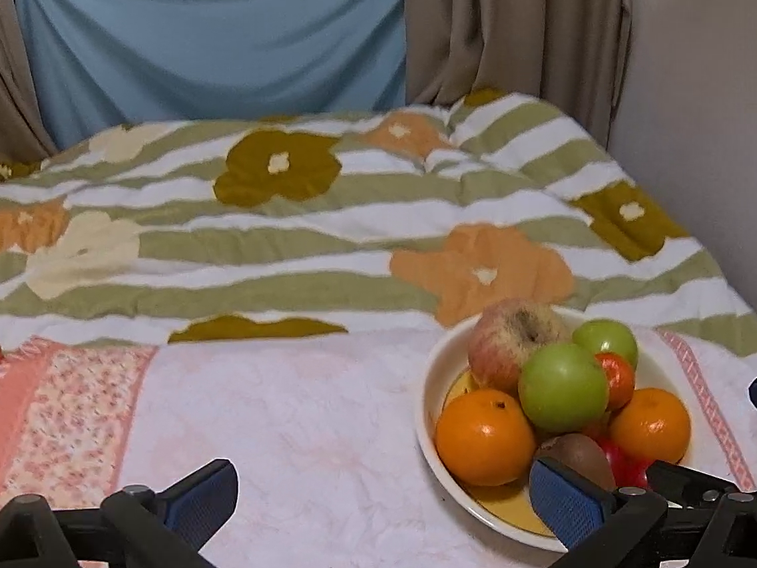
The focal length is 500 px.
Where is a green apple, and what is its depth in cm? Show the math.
Location: (564, 389)
Edges: (553, 344), (571, 431)
Size in the image = √((571 − 553)² + (431 − 344)²) = 89 px
True size ≈ 5.0 cm
Distance from the camera = focal length × true size / size in the image = 500 × 5.0 / 89 = 28.1 cm
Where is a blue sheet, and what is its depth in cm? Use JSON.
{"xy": [283, 16], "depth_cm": 115.6}
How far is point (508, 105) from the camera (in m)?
1.041
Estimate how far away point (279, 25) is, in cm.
117.3
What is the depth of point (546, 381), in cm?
26.3
